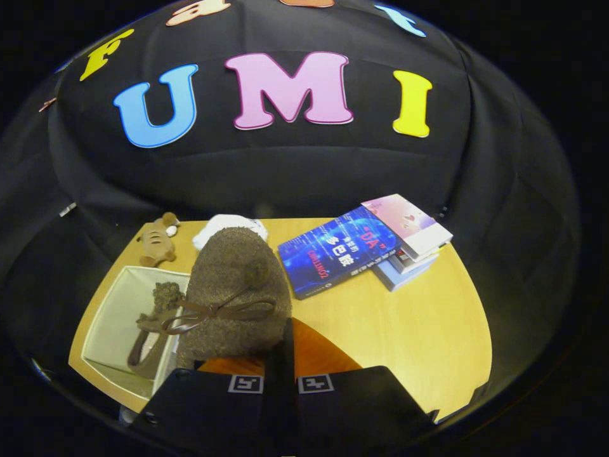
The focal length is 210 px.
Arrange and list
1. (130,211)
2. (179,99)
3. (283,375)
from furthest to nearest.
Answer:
1. (130,211)
2. (179,99)
3. (283,375)

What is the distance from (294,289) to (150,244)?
18.37 inches

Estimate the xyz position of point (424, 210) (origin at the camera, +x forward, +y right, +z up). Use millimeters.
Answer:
(869, 573, 103)

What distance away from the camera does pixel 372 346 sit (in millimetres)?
337

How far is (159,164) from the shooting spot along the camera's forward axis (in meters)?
0.57

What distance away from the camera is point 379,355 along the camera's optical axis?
1.044 ft

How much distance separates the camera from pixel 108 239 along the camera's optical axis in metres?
0.67

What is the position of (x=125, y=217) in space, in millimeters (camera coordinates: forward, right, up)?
(694, -810, 71)

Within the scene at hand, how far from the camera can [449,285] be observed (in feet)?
1.44

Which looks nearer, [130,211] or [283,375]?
[283,375]

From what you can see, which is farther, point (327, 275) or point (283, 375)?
point (327, 275)

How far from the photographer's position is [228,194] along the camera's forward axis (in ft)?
2.29

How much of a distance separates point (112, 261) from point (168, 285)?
2.608 feet

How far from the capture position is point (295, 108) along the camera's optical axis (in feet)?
1.68

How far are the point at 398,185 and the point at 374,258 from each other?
1.541 ft

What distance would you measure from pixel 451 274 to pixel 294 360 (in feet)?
1.88

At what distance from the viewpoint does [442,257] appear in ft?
1.70

